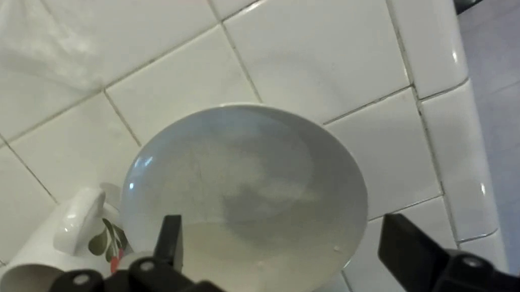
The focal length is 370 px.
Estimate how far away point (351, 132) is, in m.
0.313
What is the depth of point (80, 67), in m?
0.303
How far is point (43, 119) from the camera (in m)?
0.329
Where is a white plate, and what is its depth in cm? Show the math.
Position in the image: (240, 169)
Edge pixels: (141, 149), (356, 248)
Size in pixels = sqrt((356 - 141)^2 + (248 - 149)^2) = 237 px
True size: about 20.8 cm
Depth = focal length * true size / size in pixels = 370 * 20.8 / 237 = 32.5 cm
